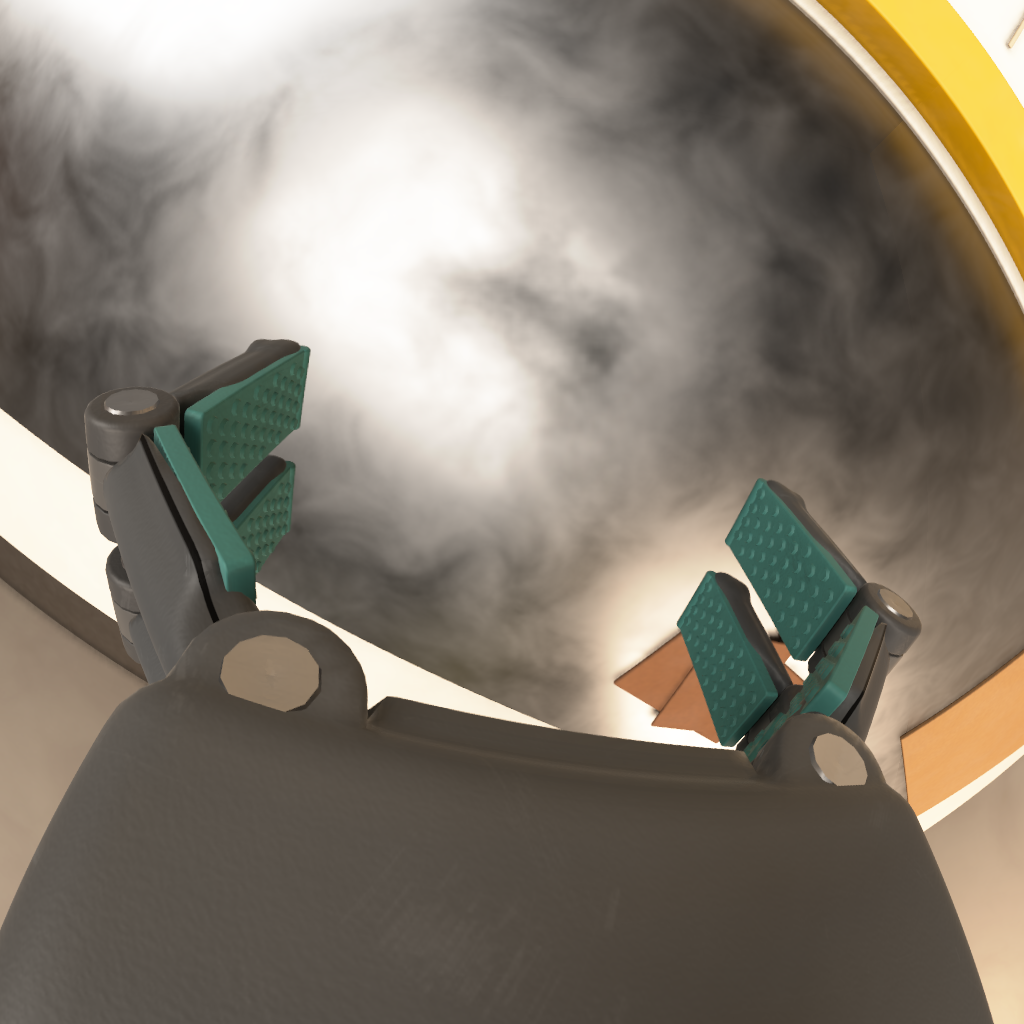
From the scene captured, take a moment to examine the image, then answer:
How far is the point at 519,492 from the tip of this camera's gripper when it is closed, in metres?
0.14

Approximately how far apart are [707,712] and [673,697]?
0.04m

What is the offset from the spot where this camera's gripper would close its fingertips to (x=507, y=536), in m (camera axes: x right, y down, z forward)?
(-0.004, 0.016, 0.156)

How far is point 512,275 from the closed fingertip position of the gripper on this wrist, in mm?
134

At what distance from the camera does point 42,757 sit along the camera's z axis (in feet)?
3.47

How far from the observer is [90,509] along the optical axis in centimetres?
29.2

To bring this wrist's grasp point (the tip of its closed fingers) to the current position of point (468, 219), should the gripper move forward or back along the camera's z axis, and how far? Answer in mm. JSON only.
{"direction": "forward", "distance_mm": 75}

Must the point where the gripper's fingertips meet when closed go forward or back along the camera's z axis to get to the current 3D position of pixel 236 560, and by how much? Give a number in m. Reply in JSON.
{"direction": "back", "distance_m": 0.081}

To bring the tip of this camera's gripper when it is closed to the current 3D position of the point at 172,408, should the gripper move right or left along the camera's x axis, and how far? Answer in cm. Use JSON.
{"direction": "left", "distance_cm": 5.3}

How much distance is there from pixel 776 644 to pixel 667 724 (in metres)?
0.10

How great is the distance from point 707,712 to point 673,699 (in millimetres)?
36

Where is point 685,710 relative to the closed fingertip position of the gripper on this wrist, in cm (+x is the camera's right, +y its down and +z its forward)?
(12.4, 14.6, 22.3)

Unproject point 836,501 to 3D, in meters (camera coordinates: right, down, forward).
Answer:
(0.191, -0.006, 0.272)

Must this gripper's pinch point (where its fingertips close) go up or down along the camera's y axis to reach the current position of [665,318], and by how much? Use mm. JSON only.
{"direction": "up", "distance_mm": 87}

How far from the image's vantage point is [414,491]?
0.27 meters

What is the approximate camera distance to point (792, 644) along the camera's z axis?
96 millimetres

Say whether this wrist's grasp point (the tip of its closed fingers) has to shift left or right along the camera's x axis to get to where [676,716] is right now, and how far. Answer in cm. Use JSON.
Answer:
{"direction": "right", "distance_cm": 11.9}

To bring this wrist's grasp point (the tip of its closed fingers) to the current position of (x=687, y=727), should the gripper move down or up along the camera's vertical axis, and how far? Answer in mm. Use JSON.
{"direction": "down", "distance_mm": 165}

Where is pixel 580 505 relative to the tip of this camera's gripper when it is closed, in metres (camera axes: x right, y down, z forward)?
(0.034, -0.001, 0.146)

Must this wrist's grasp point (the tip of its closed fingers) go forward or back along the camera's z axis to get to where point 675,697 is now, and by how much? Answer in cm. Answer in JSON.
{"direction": "forward", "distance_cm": 21.5}
